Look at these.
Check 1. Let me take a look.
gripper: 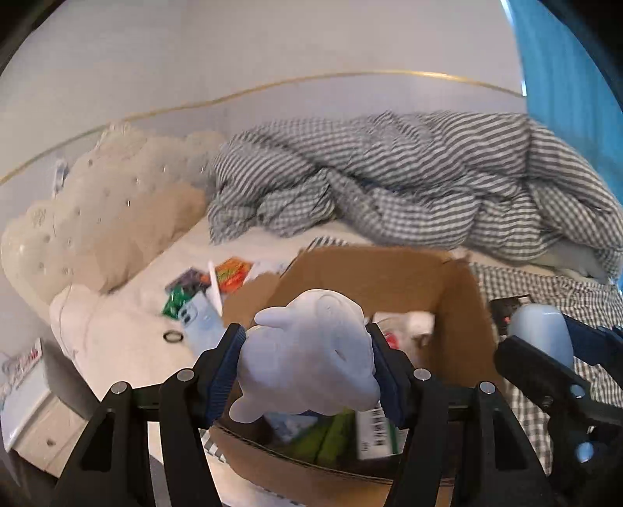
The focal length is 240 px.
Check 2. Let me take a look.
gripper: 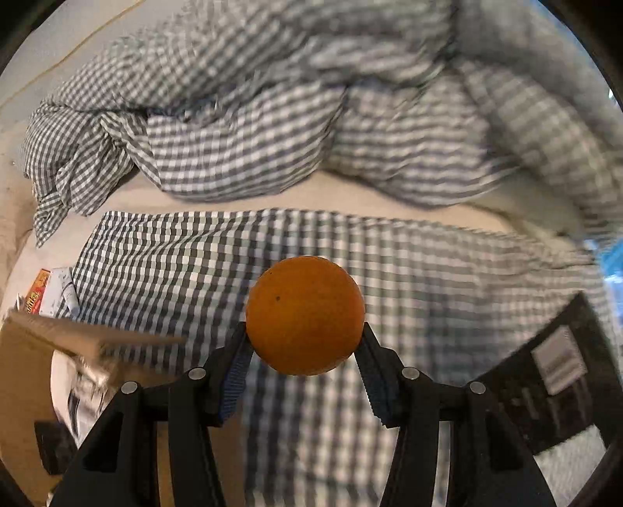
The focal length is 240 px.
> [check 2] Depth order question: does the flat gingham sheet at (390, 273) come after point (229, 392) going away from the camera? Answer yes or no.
Yes.
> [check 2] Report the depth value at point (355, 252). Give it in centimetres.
Around 27.1cm.
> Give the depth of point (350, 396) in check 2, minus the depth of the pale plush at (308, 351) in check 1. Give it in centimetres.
12.2cm.
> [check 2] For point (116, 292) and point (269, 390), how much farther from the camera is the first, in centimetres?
Around 6.4cm.
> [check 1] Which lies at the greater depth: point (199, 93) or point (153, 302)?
Point (199, 93).
